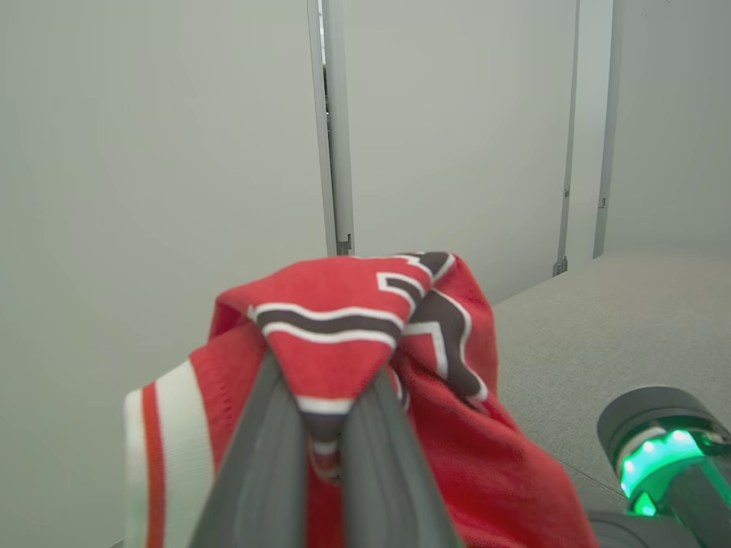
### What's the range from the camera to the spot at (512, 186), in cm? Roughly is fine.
The camera is 119 cm from the spot at (512, 186).

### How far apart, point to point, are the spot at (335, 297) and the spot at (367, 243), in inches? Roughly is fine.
The distance is about 30 in.

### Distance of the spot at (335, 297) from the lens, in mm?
The camera is 82 mm from the spot at (335, 297).

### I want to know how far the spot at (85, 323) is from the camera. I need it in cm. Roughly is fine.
It's roughly 50 cm from the lens.

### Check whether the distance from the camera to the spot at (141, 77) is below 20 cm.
no

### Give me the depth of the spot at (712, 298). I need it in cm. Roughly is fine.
71 cm.

